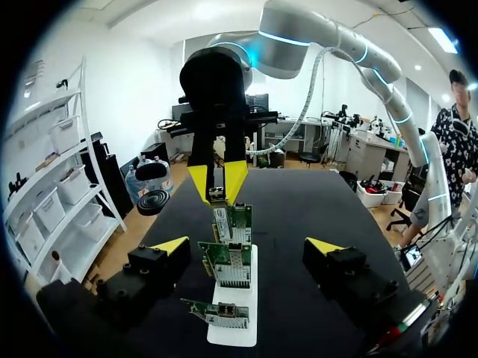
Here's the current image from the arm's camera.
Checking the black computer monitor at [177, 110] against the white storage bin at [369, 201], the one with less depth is the white storage bin.
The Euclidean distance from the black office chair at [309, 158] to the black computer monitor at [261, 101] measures 53.0 in.
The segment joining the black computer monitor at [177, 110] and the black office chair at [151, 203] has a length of 97.5 in.
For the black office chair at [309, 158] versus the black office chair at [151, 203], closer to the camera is the black office chair at [151, 203].
